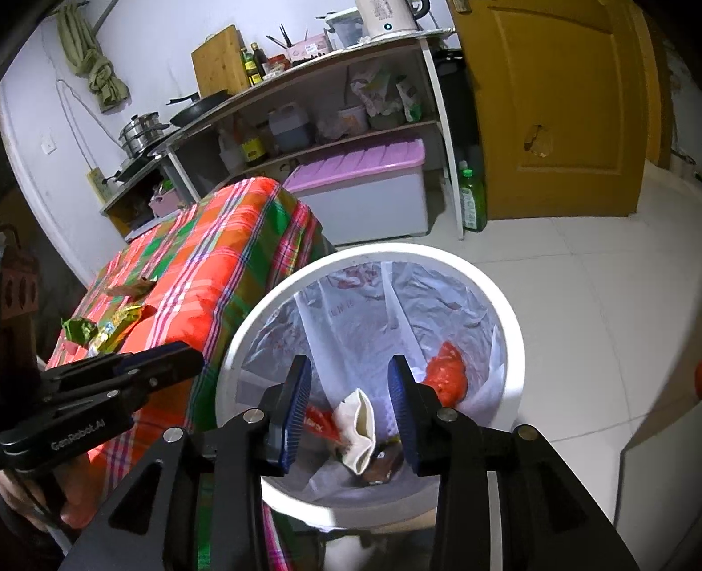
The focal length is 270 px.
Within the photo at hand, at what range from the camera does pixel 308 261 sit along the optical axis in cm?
44.2

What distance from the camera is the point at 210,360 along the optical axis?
206 millimetres

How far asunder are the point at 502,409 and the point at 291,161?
1.28 meters

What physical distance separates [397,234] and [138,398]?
39.95 inches

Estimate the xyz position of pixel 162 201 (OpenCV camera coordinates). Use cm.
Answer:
(-85.2, -38.9, 98.4)

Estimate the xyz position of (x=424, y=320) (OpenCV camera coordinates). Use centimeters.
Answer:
(8.2, 3.9, 29.8)

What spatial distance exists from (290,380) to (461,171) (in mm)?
936

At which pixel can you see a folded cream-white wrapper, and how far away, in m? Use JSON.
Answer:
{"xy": [359, 428], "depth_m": 0.247}

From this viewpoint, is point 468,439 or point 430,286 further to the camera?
point 430,286

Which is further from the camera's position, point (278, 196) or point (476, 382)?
point (278, 196)

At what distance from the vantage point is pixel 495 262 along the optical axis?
0.82 meters

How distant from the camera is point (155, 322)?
22.4 centimetres

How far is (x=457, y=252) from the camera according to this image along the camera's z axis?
0.91 metres

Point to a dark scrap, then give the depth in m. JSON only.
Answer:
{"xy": [384, 464], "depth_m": 0.232}

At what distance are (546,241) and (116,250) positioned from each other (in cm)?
212.3

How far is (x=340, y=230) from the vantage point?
1.06 m

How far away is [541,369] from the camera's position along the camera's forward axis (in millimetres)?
533

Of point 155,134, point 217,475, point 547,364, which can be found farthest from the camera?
point 155,134

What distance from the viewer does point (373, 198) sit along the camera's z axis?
0.93 meters
